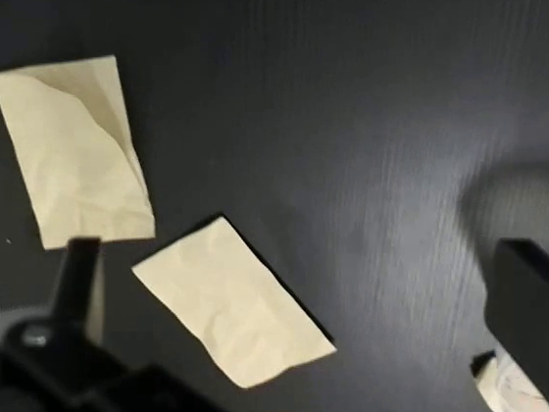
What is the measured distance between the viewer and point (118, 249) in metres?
0.624

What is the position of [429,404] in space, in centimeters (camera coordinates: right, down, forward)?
(13.7, 17.9, 68.8)

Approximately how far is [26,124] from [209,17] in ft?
0.571

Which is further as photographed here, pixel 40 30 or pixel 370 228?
pixel 370 228

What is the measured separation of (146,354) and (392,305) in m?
0.236

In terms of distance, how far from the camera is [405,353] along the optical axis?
0.659 m

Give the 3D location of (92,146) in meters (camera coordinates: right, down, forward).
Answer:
(-0.146, -0.048, 0.562)

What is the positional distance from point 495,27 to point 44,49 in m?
0.321

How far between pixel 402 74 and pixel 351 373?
290mm

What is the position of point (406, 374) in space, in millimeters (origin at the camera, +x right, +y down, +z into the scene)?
(114, 149, 672)

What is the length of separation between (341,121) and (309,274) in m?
0.145

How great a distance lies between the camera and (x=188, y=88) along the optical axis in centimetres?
54.0

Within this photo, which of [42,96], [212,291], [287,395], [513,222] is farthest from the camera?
[287,395]

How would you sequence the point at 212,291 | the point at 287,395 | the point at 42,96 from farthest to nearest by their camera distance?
the point at 287,395 → the point at 212,291 → the point at 42,96

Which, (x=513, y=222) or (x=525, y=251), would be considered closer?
(x=525, y=251)

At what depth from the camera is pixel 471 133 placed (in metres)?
0.545

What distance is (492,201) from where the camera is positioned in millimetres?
573

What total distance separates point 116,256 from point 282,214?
0.155 m

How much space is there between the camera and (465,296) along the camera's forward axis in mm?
622

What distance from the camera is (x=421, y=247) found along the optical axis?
1.967ft

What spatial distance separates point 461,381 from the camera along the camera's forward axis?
66.9 cm

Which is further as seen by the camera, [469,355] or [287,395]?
[287,395]

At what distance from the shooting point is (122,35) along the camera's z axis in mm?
521
